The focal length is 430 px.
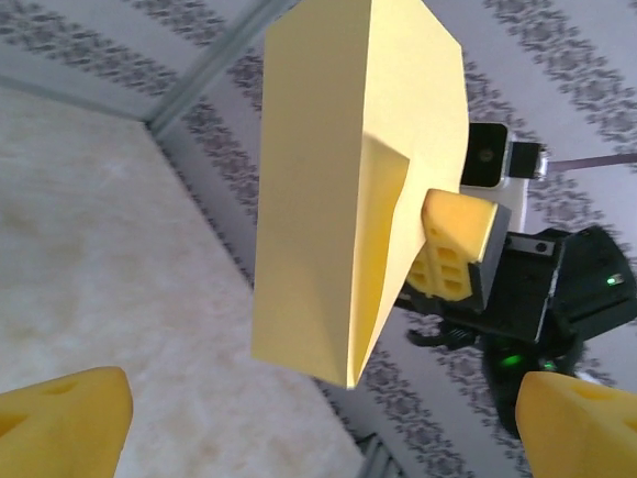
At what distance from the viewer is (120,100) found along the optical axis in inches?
30.90

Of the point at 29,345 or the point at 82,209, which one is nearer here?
the point at 29,345

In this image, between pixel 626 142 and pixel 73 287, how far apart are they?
0.689 m

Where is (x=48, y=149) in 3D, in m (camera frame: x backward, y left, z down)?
(-0.557, 0.351, -0.116)

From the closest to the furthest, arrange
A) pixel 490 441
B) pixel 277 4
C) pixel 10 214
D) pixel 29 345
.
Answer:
1. pixel 29 345
2. pixel 10 214
3. pixel 490 441
4. pixel 277 4

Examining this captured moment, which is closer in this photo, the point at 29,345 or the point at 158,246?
the point at 29,345

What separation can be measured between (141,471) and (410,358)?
18.64 inches

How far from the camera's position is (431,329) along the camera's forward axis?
724mm

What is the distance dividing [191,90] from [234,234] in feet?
0.981

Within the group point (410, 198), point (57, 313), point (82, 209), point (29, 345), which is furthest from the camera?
point (82, 209)

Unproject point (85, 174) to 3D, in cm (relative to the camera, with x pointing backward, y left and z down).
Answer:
(-58.5, 31.8, -8.8)

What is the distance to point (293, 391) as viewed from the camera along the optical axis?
0.653 metres

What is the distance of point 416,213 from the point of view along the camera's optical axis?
195 mm

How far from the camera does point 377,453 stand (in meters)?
0.733

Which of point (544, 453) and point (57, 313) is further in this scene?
point (57, 313)

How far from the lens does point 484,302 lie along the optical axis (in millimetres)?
222

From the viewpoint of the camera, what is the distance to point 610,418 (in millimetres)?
70

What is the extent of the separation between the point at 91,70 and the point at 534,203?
0.715 m

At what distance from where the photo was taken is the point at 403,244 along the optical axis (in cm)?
18.1

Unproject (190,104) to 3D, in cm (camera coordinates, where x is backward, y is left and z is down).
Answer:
(-86.7, 25.8, -27.0)

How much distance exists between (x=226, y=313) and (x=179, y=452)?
0.766 feet

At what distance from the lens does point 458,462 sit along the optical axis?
2.366ft

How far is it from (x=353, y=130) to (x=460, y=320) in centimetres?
14.6
